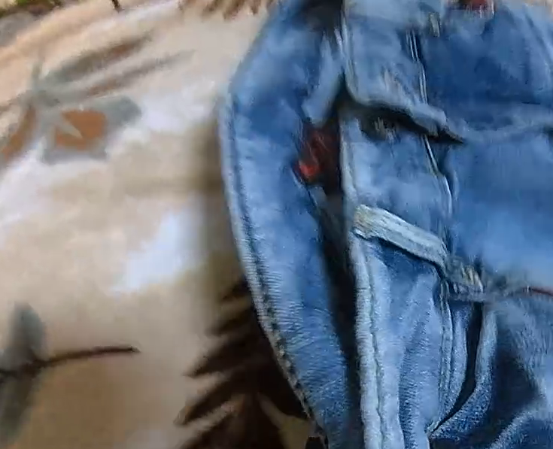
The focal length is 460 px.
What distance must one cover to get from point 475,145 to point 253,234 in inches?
4.44

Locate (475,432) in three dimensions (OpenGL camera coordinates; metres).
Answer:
(0.055, -0.057, -0.110)

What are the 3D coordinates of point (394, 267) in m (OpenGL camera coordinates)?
(0.038, -0.013, -0.144)

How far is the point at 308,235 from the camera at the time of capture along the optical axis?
0.533 feet

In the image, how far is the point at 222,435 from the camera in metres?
0.14

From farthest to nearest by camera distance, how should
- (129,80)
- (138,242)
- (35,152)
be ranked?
(129,80), (35,152), (138,242)

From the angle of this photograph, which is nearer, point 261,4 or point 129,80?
point 129,80

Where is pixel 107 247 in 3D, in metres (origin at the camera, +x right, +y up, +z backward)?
(-0.070, -0.006, -0.183)

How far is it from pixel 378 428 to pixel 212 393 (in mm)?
65

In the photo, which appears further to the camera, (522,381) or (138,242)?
(138,242)

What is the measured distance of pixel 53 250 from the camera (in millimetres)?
183

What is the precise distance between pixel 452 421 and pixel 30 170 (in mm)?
226

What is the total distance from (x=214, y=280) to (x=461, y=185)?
10.9cm

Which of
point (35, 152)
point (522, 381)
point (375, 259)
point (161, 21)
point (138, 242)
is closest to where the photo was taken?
point (522, 381)

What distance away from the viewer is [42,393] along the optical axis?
14.4cm

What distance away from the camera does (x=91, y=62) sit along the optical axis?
0.28 m

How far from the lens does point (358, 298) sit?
13.1 cm

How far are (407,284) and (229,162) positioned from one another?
81 millimetres

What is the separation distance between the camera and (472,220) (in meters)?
0.17

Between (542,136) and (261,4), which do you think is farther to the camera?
(261,4)

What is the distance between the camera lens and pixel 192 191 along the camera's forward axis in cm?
20.4

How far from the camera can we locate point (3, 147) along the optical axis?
0.23 meters

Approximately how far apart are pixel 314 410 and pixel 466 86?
0.19 metres
